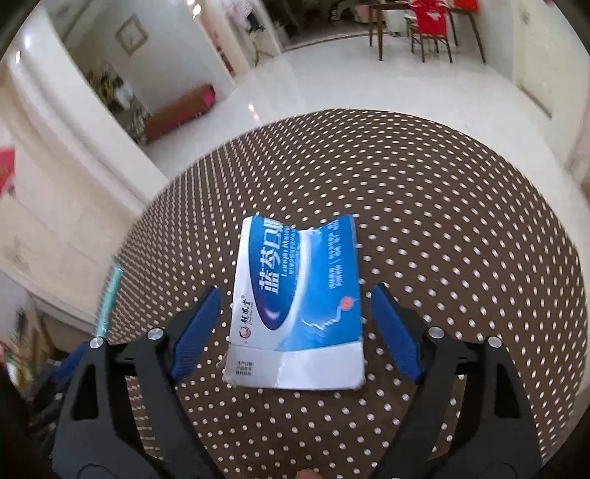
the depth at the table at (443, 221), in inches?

approximately 5.4 in

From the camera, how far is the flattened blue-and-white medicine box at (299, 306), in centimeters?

approximately 13.5 cm

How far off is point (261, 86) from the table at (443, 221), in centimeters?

approximately 293.7 cm

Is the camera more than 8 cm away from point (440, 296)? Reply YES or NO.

YES

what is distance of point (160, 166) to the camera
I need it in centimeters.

approximately 212.0 cm

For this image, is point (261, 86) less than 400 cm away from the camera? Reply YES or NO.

YES

